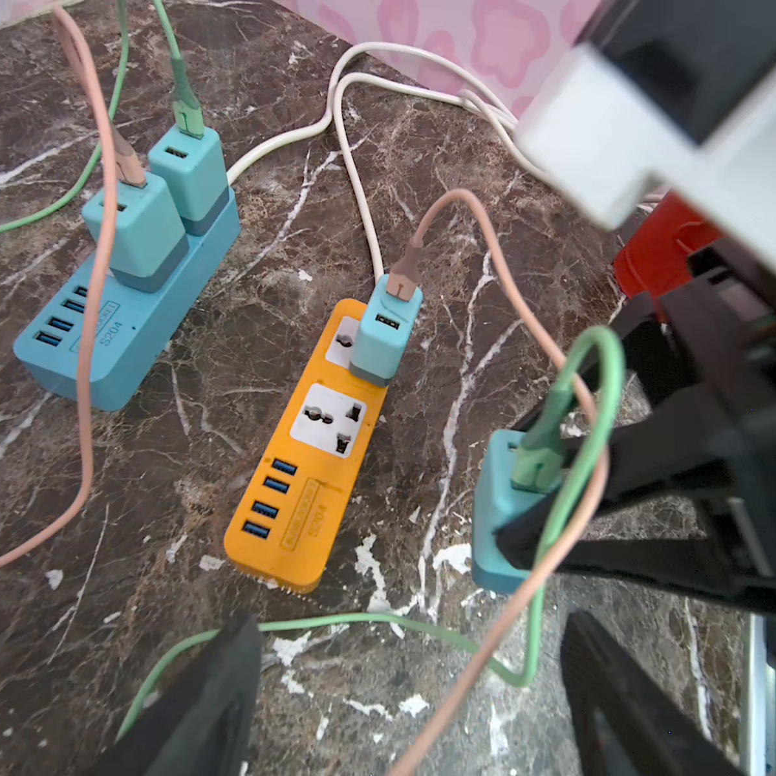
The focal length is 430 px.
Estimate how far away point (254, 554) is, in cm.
20.3
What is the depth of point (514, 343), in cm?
33.8
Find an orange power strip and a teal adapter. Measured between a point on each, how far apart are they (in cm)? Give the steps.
Orange power strip: pixel (290, 513), depth ≈ 21.4 cm
Teal adapter: pixel (388, 319), depth ≈ 22.5 cm
Offset in the image plane ≈ 10.3 cm
Depth offset = 22.5 - 21.4 = 1.1 cm
Straight-line distance = sqrt(offset in the image plane^2 + depth offset^2) = sqrt(10.3^2 + 1.1^2) = 10.4 cm
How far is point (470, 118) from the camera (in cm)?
46.9
